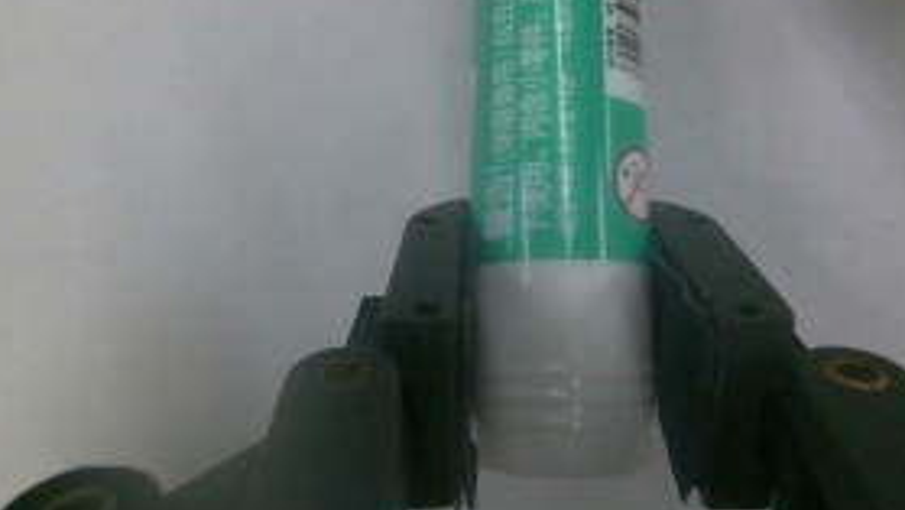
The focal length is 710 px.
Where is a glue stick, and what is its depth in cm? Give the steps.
Location: (562, 199)
Opposite edges: (474, 151), (643, 149)
Size in the image = sqrt((643 - 474)^2 + (151 - 149)^2) = 169 px
Actual size: about 1.9 cm
Distance from the camera = focal length * actual size / size in the image = 710 * 1.9 / 169 = 8.0 cm
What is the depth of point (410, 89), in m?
0.147
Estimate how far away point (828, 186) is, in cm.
13.3
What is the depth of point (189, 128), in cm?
15.2
